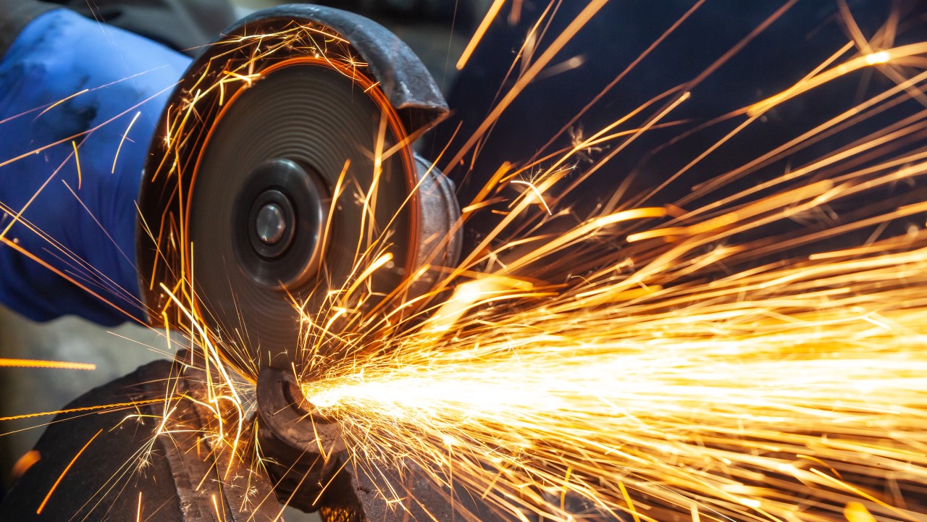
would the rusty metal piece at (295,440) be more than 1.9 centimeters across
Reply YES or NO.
YES

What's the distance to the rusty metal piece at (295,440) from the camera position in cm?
33.9 centimeters

